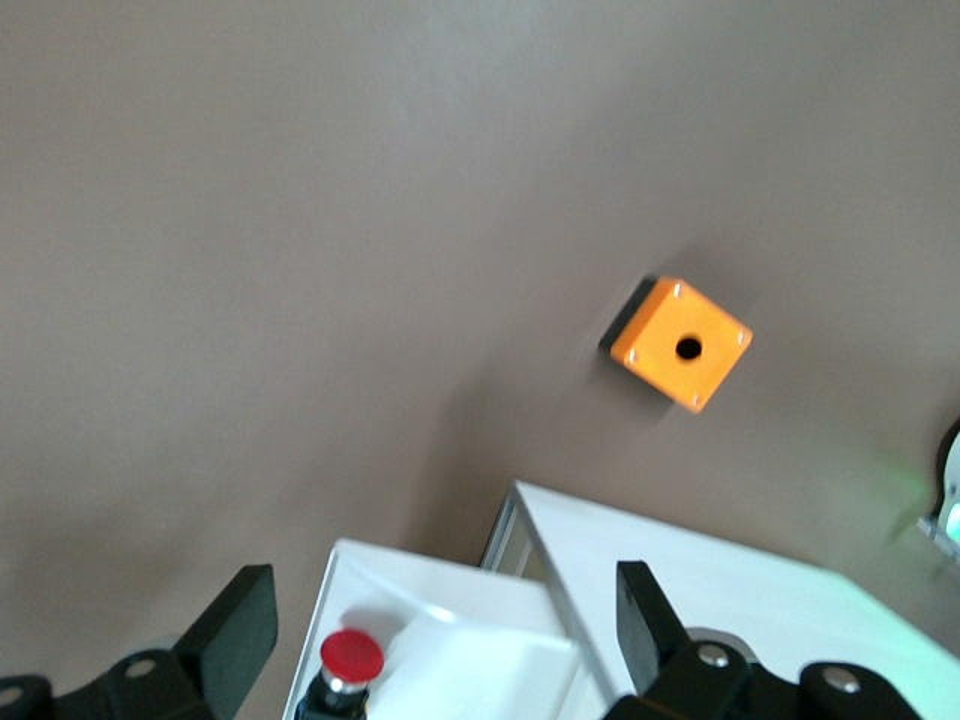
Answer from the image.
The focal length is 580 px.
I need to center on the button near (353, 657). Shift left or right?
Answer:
Left, judging by the image.
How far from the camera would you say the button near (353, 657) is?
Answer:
Looks like 334 mm.
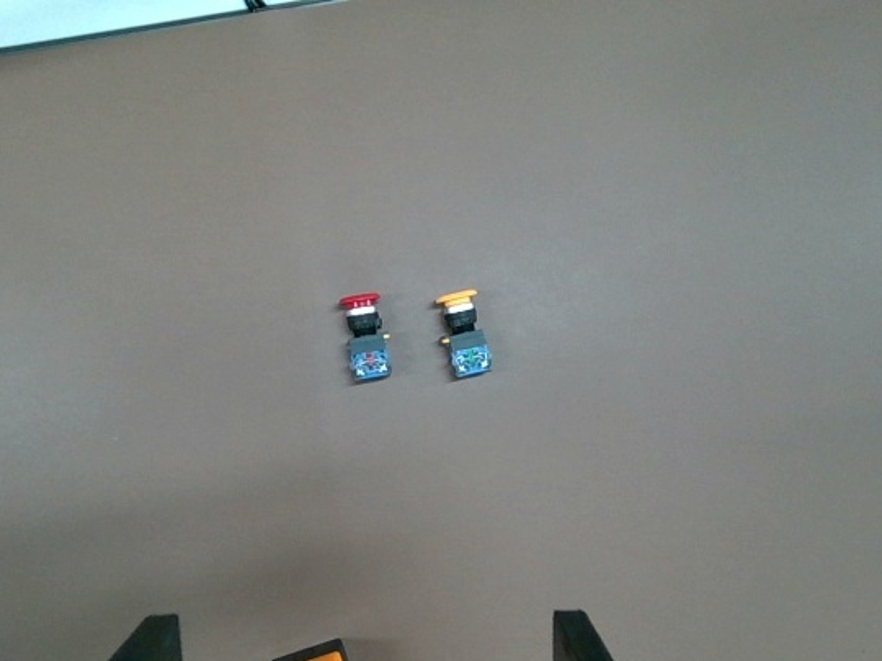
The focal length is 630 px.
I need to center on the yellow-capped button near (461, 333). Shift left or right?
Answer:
Right, judging by the image.
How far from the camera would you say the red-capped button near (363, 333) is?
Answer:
Looks like 584 mm.
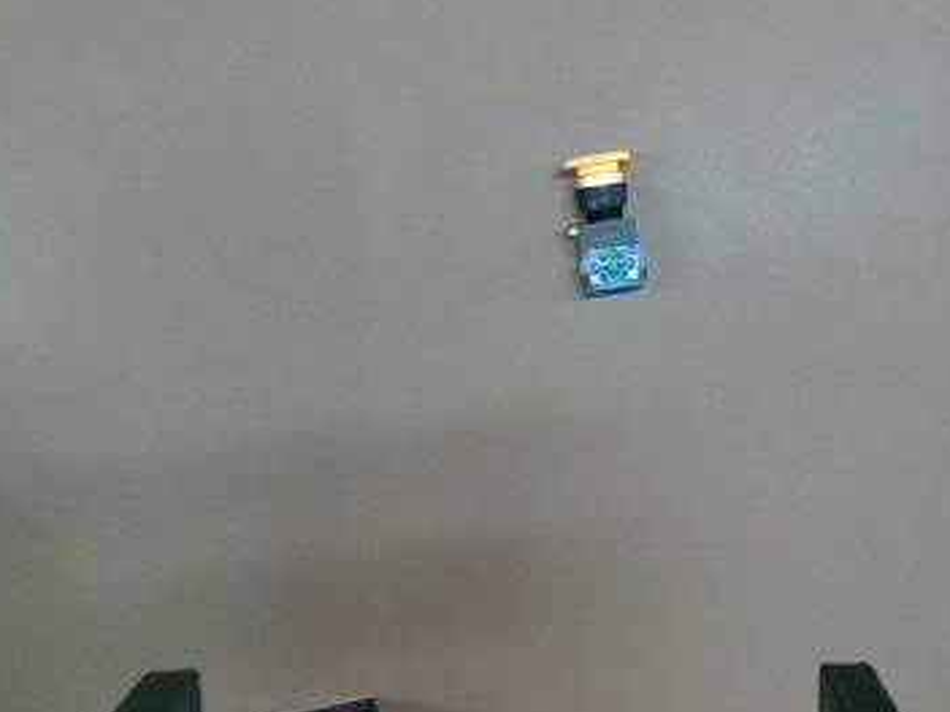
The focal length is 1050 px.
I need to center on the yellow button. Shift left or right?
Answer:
Right, judging by the image.
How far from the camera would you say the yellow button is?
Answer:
Looks like 587 mm.
